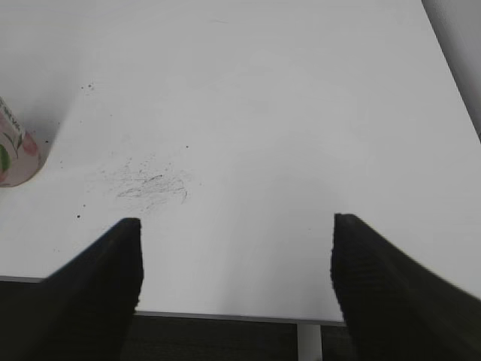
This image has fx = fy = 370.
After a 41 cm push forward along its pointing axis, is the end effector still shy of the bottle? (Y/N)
N

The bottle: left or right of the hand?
left

